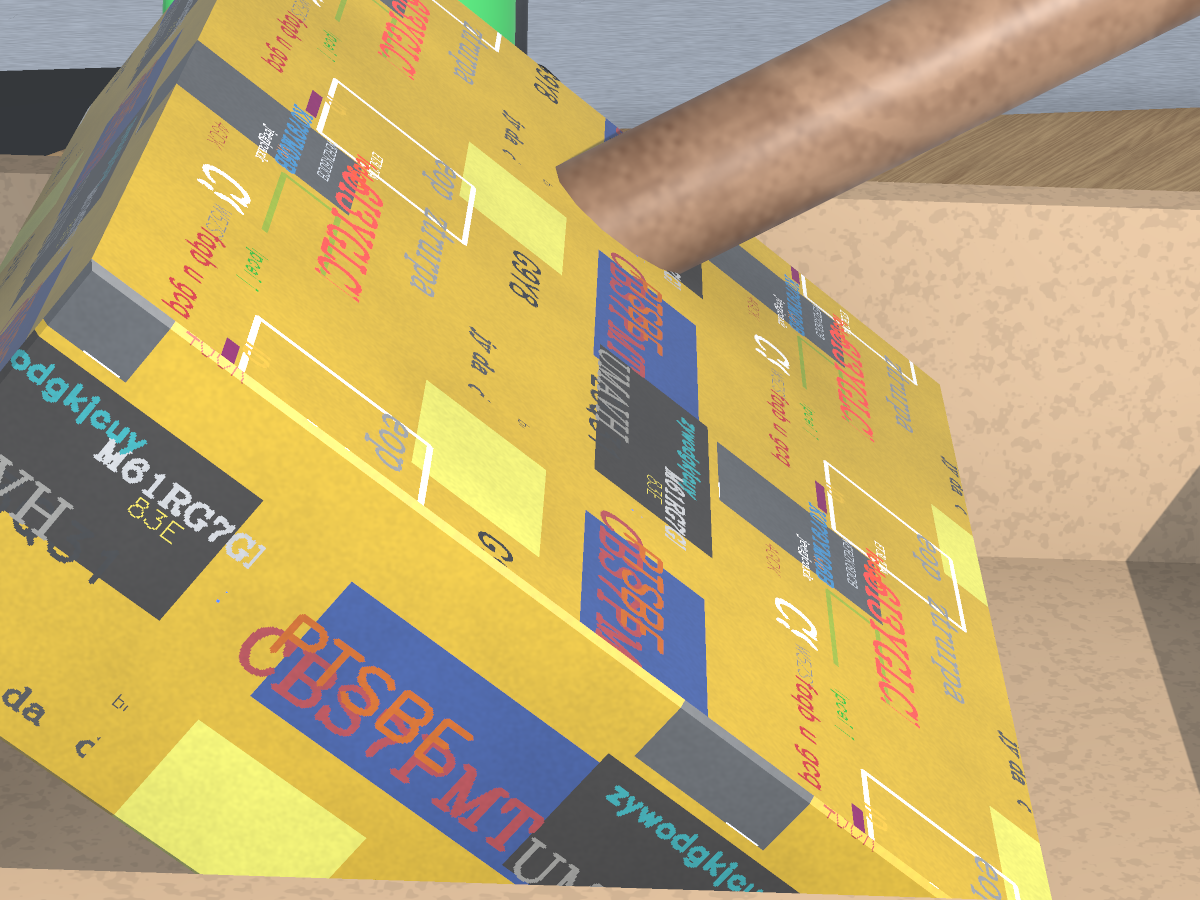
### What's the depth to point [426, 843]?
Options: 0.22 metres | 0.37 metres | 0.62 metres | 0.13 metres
0.37 metres

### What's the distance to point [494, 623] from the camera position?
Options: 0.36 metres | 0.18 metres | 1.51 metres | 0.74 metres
0.36 metres

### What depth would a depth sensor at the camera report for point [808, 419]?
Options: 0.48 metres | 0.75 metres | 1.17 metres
0.48 metres

